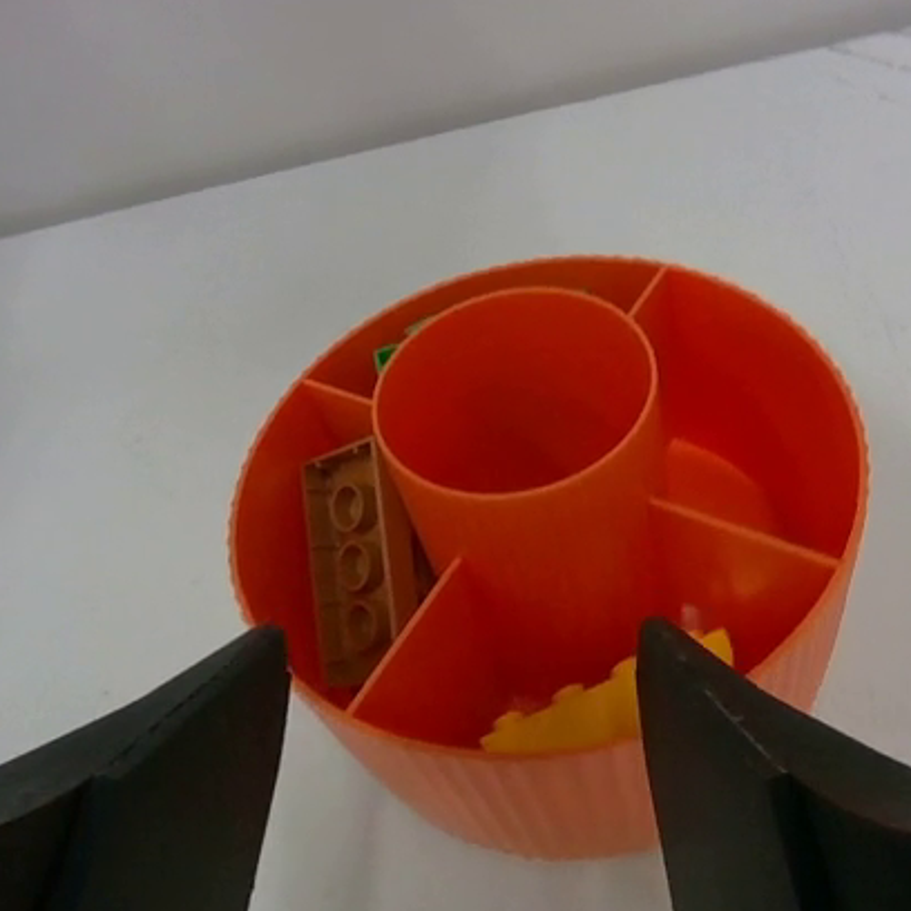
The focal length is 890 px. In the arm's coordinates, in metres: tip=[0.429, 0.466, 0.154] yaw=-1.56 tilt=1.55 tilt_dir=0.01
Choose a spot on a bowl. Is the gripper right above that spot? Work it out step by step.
Bowl: at (534, 802)
Spot straight below the gripper: (544, 869)
Offset right in the image ~ 0.006 m
Offset up in the image ~ -0.009 m (measured parallel to the ground, though from here the point appears above the landing spot)
Image right, in the arm's axes = (cos(yaw), sin(yaw)) = (cos(-1.56), sin(-1.56)) = (0.011, -1.000)
Image up, in the arm's axes = (-sin(yaw), cos(yaw)) = (1.000, 0.011)
Move = offset right * image right + offset up * image up = 0.006 * (0.011, -1.000) + (-0.009) * (1.000, 0.011) = (-0.009, -0.006) m
New position = tip + move = (0.429, 0.466) + (-0.009, -0.006) = (0.420, 0.460) m
Length of the move = sqrt((-0.009)**2 + (-0.006)**2) = 0.011 m
Lined up (within 0.02 m)? 0.011 < 0.02, so yes
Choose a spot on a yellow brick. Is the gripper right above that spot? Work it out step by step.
Yellow brick: at (579, 711)
Spot straight below the gripper: (544, 869)
Offset right in the image ~ 0.016 m
Offset up in the image ~ 0.011 m
Image right, in the arm's axes = (cos(yaw), sin(yaw)) = (cos(-1.56), sin(-1.56)) = (0.011, -1.000)
Image up, in the arm's axes = (-sin(yaw), cos(yaw)) = (1.000, 0.011)
Move = offset right * image right + offset up * image up = 0.016 * (0.011, -1.000) + 0.011 * (1.000, 0.011) = (0.011, -0.016) m
New position = tip + move = (0.429, 0.466) + (0.011, -0.016) = (0.440, 0.450) m
Length of the move = sqrt(0.011**2 + (-0.016)**2) = 0.019 m
Lined up (within 0.02 m)? 0.019 < 0.02, so yes
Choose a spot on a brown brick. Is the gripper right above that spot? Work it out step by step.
Brown brick: at (360, 557)
Spot straight below the gripper: (544, 869)
Offset right in the image ~ -0.039 m
Offset up in the image ~ 0.065 m
Image right, in the arm's axes = (cos(yaw), sin(yaw)) = (cos(-1.56), sin(-1.56)) = (0.011, -1.000)
Image up, in the arm's axes = (-sin(yaw), cos(yaw)) = (1.000, 0.011)
Move = offset right * image right + offset up * image up = -0.039 * (0.011, -1.000) + 0.065 * (1.000, 0.011) = (0.065, 0.040) m
New position = tip + move = (0.429, 0.466) + (0.065, 0.040) = (0.494, 0.506) m
Length of the move = sqrt(0.065**2 + 0.040**2) = 0.076 m
Lined up (within 0.02 m)? 0.076 >= 0.02, so no
